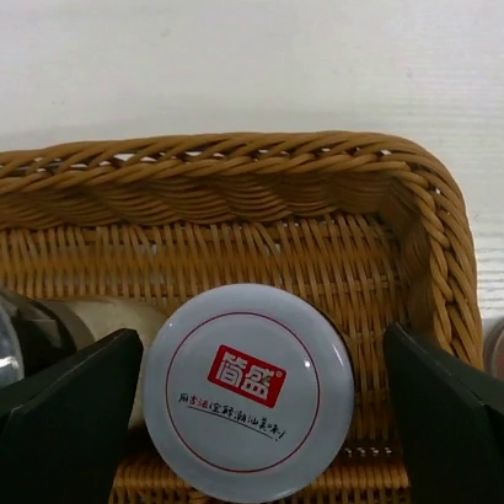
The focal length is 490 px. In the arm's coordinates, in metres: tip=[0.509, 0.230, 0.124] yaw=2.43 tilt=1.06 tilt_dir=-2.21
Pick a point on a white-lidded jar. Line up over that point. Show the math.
White-lidded jar: pixel (248, 384)
Going straight down, the gripper lands at: (261, 337)
Offset right in the image ≈ -0.002 m
Offset up in the image ≈ -0.013 m
Image right, in the arm's axes = (cos(yaw), sin(yaw)) = (cos(2.43), sin(2.43)) = (-0.757, 0.653)
Image up, in the arm's axes = (-sin(yaw), cos(yaw)) = (-0.653, -0.757)
Move = offset right * image right + offset up * image up = -0.002 * (-0.757, 0.653) + (-0.013) * (-0.653, -0.757) = (0.010, 0.009) m
New position = tip + move = (0.509, 0.230) + (0.010, 0.009) = (0.519, 0.239) m
Length of the move = sqrt(0.010^2 + 0.009^2) = 0.013 m
Lined up before the move (within 0.02 m)? 0.013 < 0.02, so yes
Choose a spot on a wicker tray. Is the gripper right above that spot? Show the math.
Wicker tray: pixel (347, 220)
Going straight down, the gripper lands at: (261, 337)
Offset right in the image ≈ 0.029 m
Offset up in the image ≈ 0.058 m
Image right, in the arm's axes = (cos(yaw), sin(yaw)) = (cos(2.43), sin(2.43)) = (-0.757, 0.653)
Image up, in the arm's axes = (-sin(yaw), cos(yaw)) = (-0.653, -0.757)
Move = offset right * image right + offset up * image up = 0.029 * (-0.757, 0.653) + 0.058 * (-0.653, -0.757) = (-0.060, -0.025) m
New position = tip + move = (0.509, 0.230) + (-0.060, -0.025) = (0.449, 0.205) m
Length of the move = sqrt((-0.060)^2 + (-0.025)^2) = 0.065 m
Lined up (within 0.02 m)? 0.065 >= 0.02, so no
